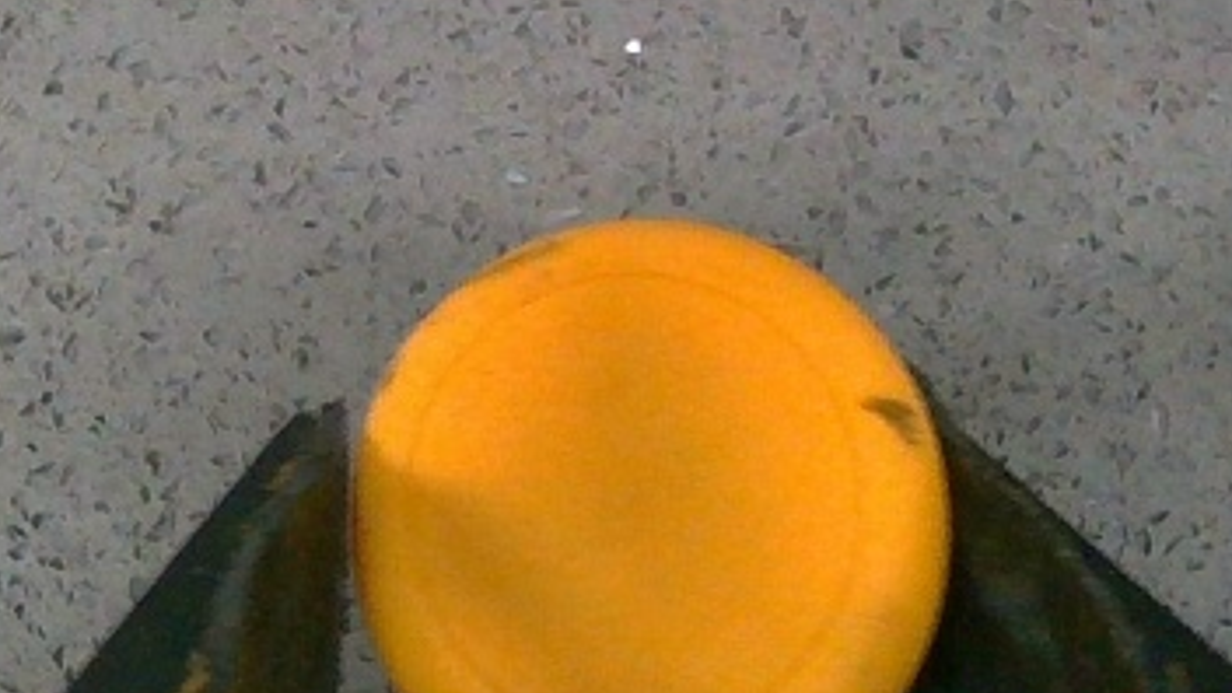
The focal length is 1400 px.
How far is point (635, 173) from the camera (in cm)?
17.9
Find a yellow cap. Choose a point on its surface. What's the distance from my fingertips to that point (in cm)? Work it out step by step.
Where the fingertips would meet: at (605, 397), depth ≈ 10.2 cm
Yellow cap: at (656, 488), depth ≈ 8.6 cm
Forward = object depth − fingertip depth = 8.6 − 10.2 = -1.6 cm
Right of the fingertips ≈ 0.1 cm
Down from the fingertips ≈ 0.3 cm
Total distance = √(forward² + right² + down²) = √((-1.6)² + 0.1² + 0.3²) = 1.6 cm
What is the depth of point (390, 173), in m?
0.181
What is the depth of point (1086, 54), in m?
0.183
